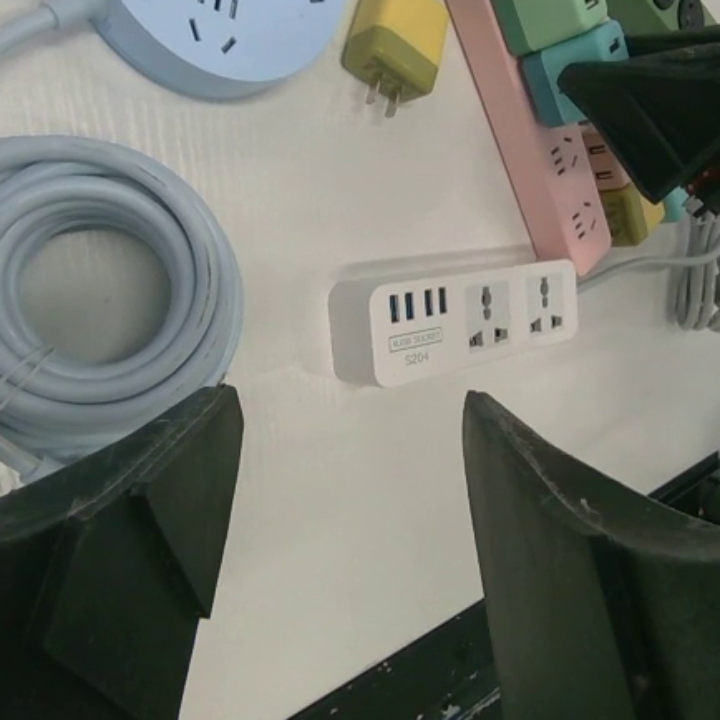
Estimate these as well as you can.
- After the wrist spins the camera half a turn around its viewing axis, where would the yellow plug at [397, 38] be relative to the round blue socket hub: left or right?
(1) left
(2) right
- 1
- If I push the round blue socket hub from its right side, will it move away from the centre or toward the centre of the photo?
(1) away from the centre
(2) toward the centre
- 1
